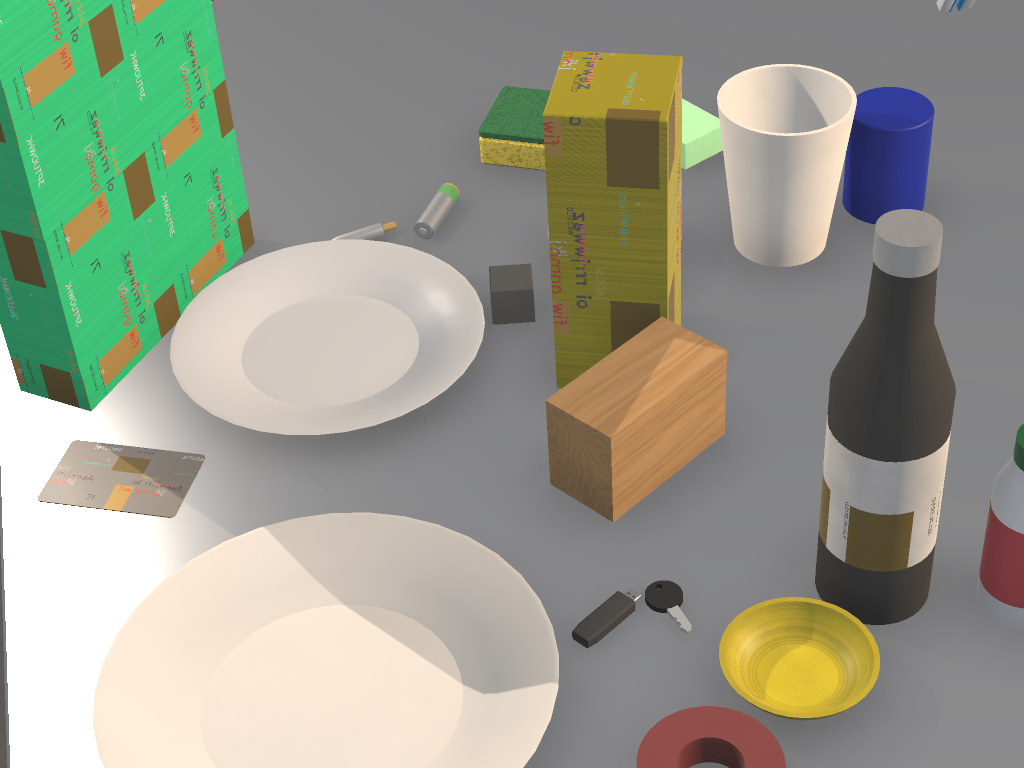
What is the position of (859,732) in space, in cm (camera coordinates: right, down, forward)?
(17.1, 17.1, 87.8)

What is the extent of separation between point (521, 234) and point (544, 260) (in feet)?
0.115

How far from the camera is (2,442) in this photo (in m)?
1.083

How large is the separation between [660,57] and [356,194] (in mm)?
330

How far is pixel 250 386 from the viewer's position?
110.3cm

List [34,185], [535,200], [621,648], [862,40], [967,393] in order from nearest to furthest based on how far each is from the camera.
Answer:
[621,648]
[34,185]
[967,393]
[535,200]
[862,40]

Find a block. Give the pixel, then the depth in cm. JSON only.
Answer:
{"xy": [636, 417], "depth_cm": 97.2}

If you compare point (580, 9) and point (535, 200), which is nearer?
point (535, 200)

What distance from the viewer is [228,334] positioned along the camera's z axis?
3.737ft

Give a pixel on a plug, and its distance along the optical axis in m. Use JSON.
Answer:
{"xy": [368, 232], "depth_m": 1.218}

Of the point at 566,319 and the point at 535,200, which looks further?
the point at 535,200

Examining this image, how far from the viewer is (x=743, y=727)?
2.824ft

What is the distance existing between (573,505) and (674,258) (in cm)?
16.2

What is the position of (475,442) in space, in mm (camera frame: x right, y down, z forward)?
(-22, 35, 1059)

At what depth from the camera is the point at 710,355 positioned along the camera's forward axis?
1009 millimetres

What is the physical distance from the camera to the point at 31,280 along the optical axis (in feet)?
3.430

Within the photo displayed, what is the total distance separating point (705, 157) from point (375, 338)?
0.980 feet

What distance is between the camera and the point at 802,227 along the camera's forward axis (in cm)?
115.2

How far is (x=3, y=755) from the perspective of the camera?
1.806 m
